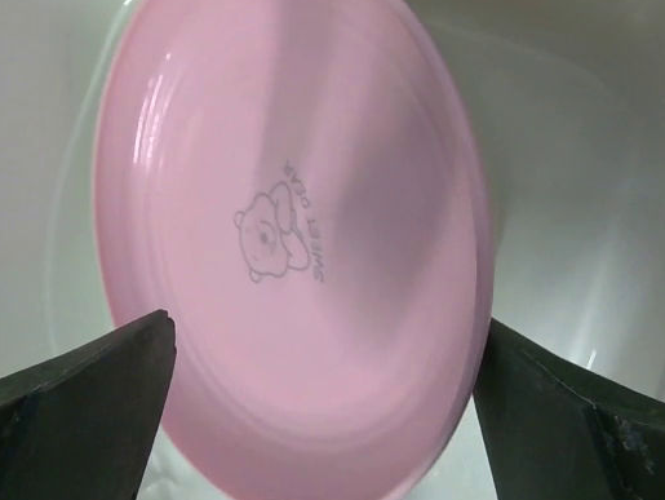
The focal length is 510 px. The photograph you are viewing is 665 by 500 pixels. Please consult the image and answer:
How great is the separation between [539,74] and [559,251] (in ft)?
0.192

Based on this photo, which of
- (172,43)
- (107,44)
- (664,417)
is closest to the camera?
(664,417)

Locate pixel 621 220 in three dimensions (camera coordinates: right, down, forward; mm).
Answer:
(92, -9, 159)

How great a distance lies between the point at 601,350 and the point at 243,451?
0.139 meters

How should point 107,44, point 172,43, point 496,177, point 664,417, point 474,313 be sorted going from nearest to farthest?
1. point 664,417
2. point 474,313
3. point 496,177
4. point 172,43
5. point 107,44

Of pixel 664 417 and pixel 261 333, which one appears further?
pixel 261 333

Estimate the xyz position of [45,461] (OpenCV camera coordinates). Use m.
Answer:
(-0.048, 0.036, 0.085)

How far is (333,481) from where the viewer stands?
167 millimetres

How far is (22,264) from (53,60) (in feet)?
0.309

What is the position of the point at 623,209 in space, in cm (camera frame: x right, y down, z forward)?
(9.2, -1.3, 15.8)

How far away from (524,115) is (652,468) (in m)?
0.131

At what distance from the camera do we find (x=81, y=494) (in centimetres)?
9.6

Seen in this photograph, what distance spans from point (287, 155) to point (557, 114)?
0.300 feet

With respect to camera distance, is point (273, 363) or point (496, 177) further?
point (273, 363)

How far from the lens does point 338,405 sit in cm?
17.9

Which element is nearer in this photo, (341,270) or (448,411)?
(448,411)

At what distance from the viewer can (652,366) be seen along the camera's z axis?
0.538ft

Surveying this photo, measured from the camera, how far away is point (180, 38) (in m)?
0.193

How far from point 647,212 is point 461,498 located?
13.4 cm

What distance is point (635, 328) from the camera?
0.538ft

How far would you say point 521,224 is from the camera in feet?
0.570

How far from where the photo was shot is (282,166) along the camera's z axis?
186 mm

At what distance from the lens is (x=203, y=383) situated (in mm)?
225
